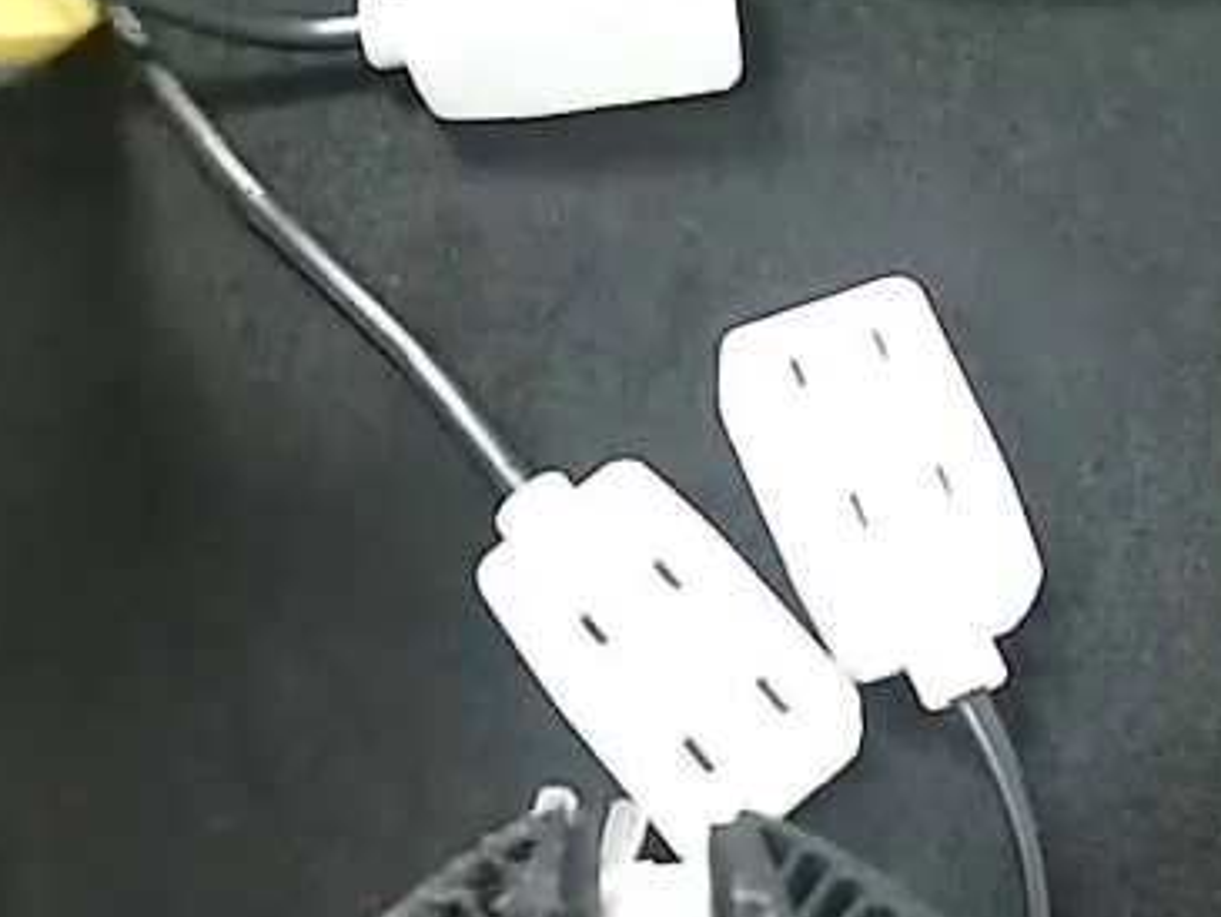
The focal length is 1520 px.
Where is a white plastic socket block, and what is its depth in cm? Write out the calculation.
Position in the image: (710, 707)
Edge pixels: (570, 722), (751, 569)
Span in pixels = sqrt((751 - 570)^2 + (722 - 569)^2) = 237 px
Actual span: about 3.0 cm
Distance from the camera = focal length * actual span / span in pixels = 1520 * 3.0 / 237 = 19.2 cm
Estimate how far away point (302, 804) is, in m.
0.20
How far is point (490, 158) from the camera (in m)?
0.23
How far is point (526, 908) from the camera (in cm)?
12.3
